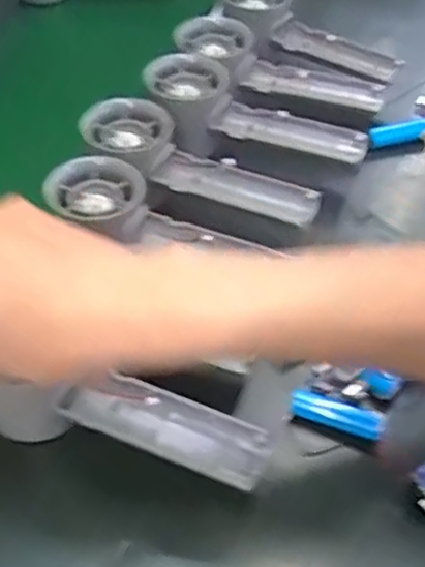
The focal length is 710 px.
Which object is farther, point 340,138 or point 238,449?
point 340,138

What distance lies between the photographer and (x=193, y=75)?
1.714 feet

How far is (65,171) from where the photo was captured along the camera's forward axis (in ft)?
1.447

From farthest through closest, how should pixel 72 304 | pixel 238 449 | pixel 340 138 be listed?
pixel 340 138 → pixel 238 449 → pixel 72 304

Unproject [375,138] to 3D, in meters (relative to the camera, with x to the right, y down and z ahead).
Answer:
(0.120, -0.106, 0.541)

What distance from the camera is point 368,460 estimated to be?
0.371 metres

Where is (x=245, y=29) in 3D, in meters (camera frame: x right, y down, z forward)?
(0.024, -0.188, 0.554)

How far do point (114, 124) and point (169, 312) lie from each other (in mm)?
245

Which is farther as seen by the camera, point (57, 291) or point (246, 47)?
point (246, 47)

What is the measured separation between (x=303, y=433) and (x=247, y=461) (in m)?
0.058

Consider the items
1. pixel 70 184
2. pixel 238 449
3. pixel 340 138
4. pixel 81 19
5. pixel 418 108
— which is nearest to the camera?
pixel 238 449

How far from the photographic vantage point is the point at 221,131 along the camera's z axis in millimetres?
516

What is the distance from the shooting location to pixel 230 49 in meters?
0.549

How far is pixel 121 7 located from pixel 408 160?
329 mm

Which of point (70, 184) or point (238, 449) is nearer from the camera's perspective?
point (238, 449)

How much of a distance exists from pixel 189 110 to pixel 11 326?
27.3cm

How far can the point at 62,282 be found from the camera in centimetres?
27.1

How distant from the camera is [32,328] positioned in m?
0.271

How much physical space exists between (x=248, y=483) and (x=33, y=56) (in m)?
0.580

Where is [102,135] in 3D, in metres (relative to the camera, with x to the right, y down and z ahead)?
(-0.072, -0.097, 0.478)

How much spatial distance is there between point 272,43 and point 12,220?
36.2 cm

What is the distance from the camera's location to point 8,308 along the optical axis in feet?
0.893

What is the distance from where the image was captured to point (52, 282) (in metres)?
0.271
